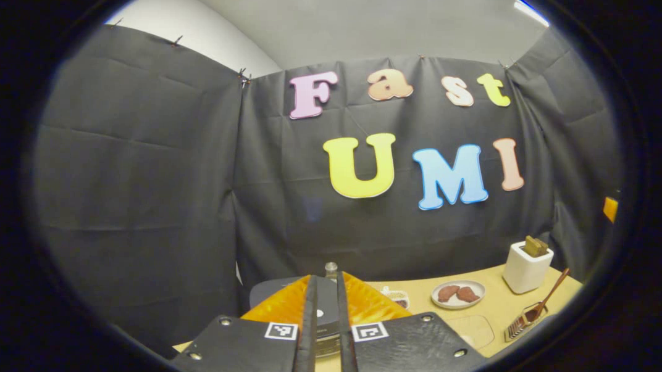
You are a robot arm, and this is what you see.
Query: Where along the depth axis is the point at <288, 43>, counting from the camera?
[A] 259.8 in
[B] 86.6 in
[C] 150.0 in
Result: [B] 86.6 in
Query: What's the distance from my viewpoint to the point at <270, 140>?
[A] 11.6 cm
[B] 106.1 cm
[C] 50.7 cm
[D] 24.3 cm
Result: [B] 106.1 cm
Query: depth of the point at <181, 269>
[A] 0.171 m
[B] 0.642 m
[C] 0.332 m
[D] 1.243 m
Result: [B] 0.642 m
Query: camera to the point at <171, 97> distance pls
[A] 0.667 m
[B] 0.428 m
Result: [A] 0.667 m
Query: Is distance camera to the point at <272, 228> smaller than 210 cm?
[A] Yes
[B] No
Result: [A] Yes
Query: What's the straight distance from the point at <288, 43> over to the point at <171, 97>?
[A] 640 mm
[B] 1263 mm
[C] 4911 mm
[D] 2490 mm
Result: [D] 2490 mm
